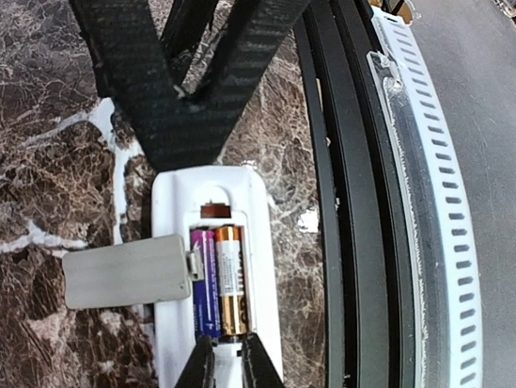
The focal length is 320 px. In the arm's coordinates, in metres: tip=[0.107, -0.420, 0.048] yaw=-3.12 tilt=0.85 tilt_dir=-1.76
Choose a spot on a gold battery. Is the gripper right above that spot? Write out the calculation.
Gold battery: pixel (227, 242)
Spot straight below the gripper: (219, 341)
Error right in the image ~ 0.004 m
Error up in the image ~ 0.038 m
Image right, in the arm's axes = (cos(yaw), sin(yaw)) = (cos(-3.12), sin(-3.12)) = (-1.000, -0.022)
Image up, in the arm's axes = (-sin(yaw), cos(yaw)) = (0.022, -1.000)
Move = error right * image right + error up * image up = 0.004 * (-1.000, -0.022) + 0.038 * (0.022, -1.000) = (-0.003, -0.038) m
Goal = tip + move = (0.107, -0.420) + (-0.003, -0.038) = (0.104, -0.458) m
Length of the move = sqrt((-0.003)**2 + (-0.038)**2) = 0.038 m
Lined up (within 0.02 m)? 0.038 >= 0.02, so no
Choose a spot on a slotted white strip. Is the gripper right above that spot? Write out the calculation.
Slotted white strip: pixel (397, 40)
Spot straight below the gripper: (219, 341)
Error right in the image ~ 0.160 m
Error up in the image ~ 0.208 m
Image right, in the arm's axes = (cos(yaw), sin(yaw)) = (cos(-3.12), sin(-3.12)) = (-1.000, -0.022)
Image up, in the arm's axes = (-sin(yaw), cos(yaw)) = (0.022, -1.000)
Move = error right * image right + error up * image up = 0.160 * (-1.000, -0.022) + 0.208 * (0.022, -1.000) = (-0.155, -0.212) m
Goal = tip + move = (0.107, -0.420) + (-0.155, -0.212) = (-0.048, -0.632) m
Length of the move = sqrt((-0.155)**2 + (-0.212)**2) = 0.263 m
Lined up (within 0.02 m)? 0.263 >= 0.02, so no
